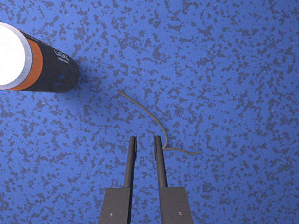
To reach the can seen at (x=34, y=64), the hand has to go left.
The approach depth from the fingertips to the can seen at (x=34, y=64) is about 1.4in.
